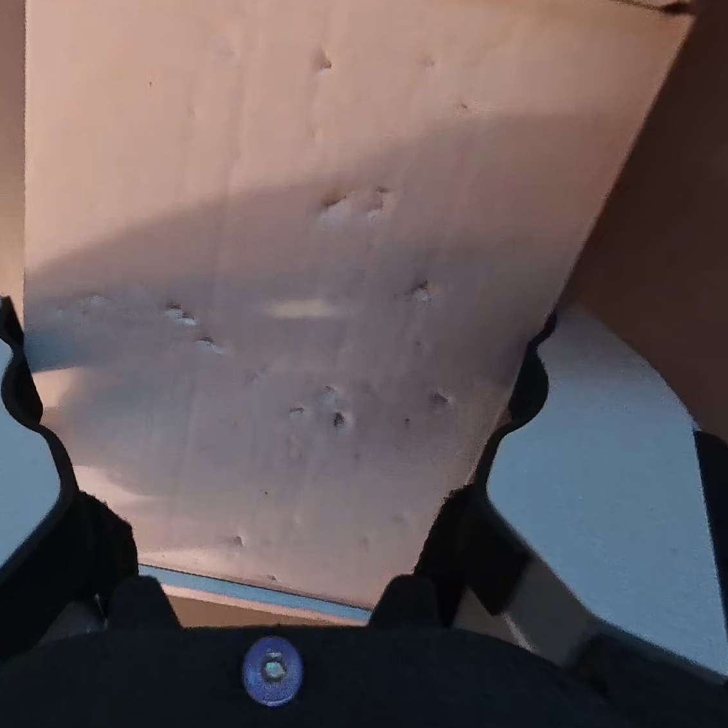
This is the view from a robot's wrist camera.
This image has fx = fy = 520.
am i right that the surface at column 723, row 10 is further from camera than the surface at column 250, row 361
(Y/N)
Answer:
Y
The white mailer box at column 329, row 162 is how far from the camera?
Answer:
8.8 centimeters
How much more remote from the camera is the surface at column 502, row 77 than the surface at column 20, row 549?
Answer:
2.4 centimeters
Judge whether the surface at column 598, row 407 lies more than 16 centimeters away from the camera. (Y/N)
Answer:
N
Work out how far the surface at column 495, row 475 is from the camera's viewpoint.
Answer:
7.9 centimeters
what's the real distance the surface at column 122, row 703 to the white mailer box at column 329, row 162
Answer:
7.9 centimeters
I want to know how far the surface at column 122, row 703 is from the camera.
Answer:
4.8 centimeters
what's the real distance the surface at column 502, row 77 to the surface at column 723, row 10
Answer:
8.8 centimeters
